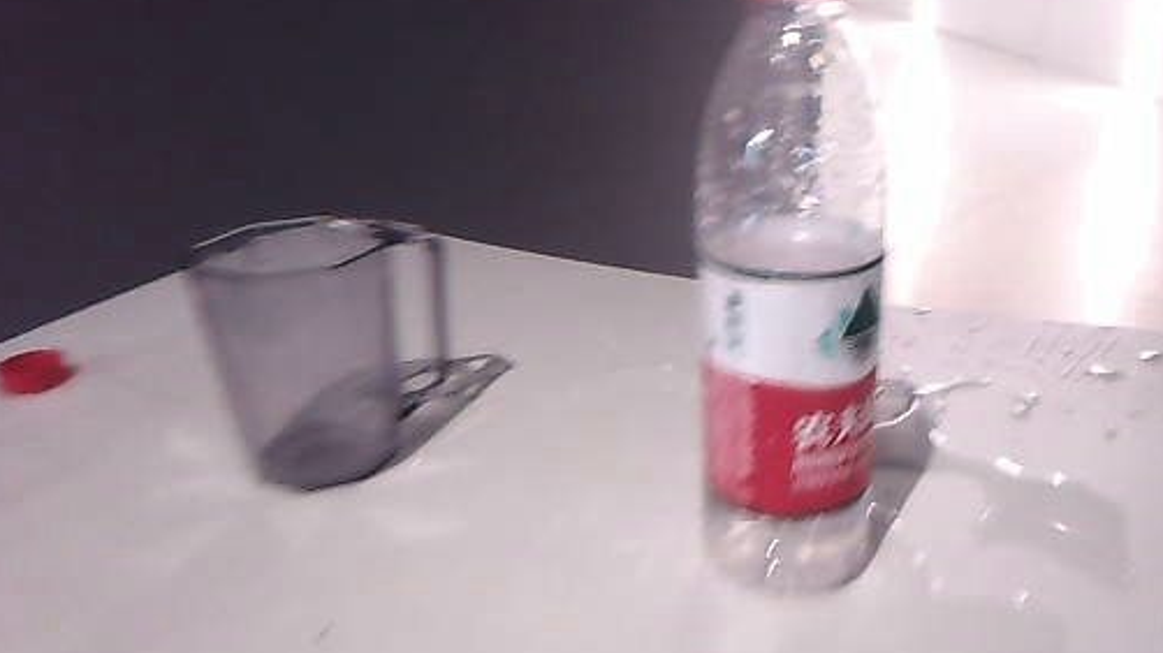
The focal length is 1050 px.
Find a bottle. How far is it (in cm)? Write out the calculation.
Position in the image: (791, 177)
Endpoints: (700, 260), (881, 260)
Apparent size = 881 − 700 = 181 px
Real size ≈ 5.9 cm
Distance from the camera = focal length × real size ÷ apparent size = 1050 × 5.9 ÷ 181 = 34.2 cm
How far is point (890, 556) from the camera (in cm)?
41.9
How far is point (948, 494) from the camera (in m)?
0.46
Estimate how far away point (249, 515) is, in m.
0.45
